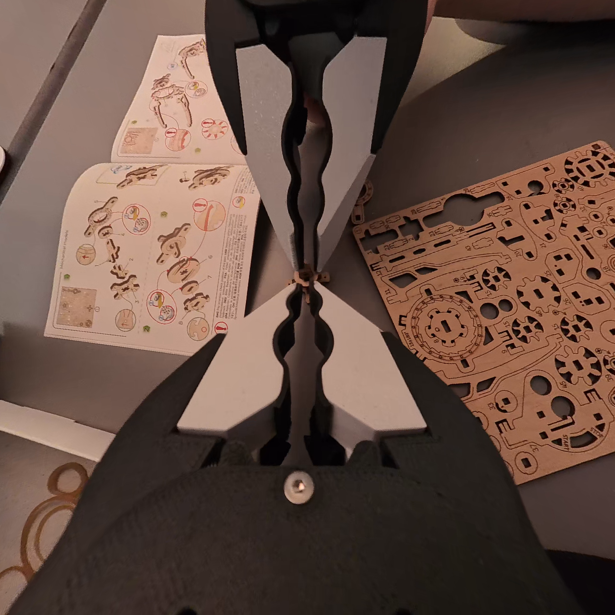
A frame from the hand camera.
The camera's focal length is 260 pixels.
[INFO] closest between the darker grey strip at (50, 76) and the grey table at (499, 110): the grey table
[INFO] closest between pixel (206, 393) and pixel (100, 263): pixel (206, 393)
[INFO] closest between pixel (246, 147) and pixel (190, 420): pixel (190, 420)
